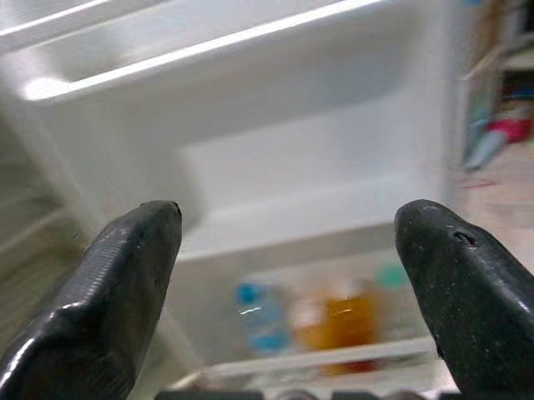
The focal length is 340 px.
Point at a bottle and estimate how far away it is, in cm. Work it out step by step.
Pixel: (262, 312)
Opposite edges: (255, 282), (271, 355)
Size in pixels = √((271 - 255)² + (355 - 282)²) = 75 px
Real size ≈ 11.6 cm
Depth = focal length · real size / size in pixels = 340 · 11.6 / 75 = 52.6 cm
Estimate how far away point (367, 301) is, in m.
0.483
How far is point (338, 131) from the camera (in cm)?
37.4
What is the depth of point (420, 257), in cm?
8.7
